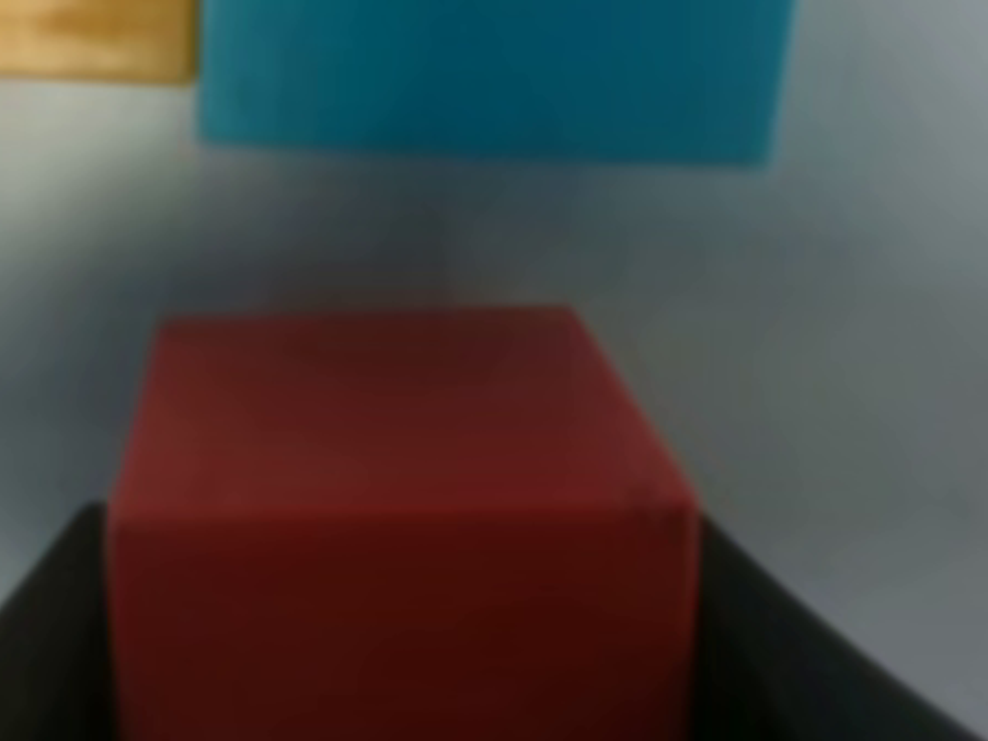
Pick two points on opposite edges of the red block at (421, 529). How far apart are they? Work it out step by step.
Real span ≈ 4.3 cm
Edge pixels: (110, 529), (697, 529)
Span in pixels = 697 - 110 = 587 px
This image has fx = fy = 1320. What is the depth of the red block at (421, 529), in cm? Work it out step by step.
Depth = focal length * real span / span in pixels = 1320 * 4.3 / 587 = 9.7 cm
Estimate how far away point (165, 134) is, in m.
0.129
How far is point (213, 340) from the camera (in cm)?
12.2
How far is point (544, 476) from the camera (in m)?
0.099
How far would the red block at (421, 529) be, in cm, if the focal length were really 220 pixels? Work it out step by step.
Depth = focal length * real span / span in pixels = 220 * 4.3 / 587 = 1.6 cm
